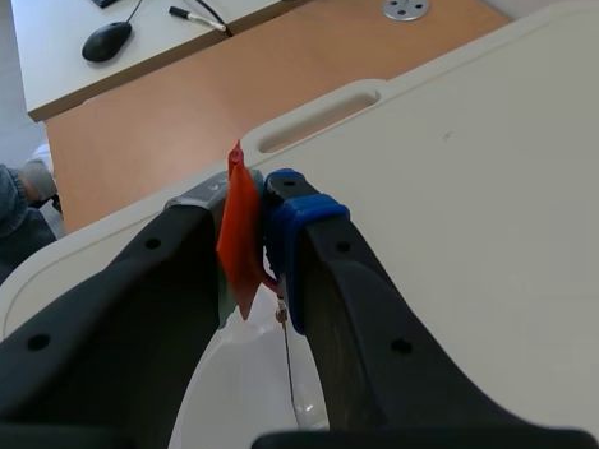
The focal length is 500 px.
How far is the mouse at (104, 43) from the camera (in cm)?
88.9
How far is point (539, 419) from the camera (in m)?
0.24
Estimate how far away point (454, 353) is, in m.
0.27
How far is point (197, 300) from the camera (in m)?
0.10
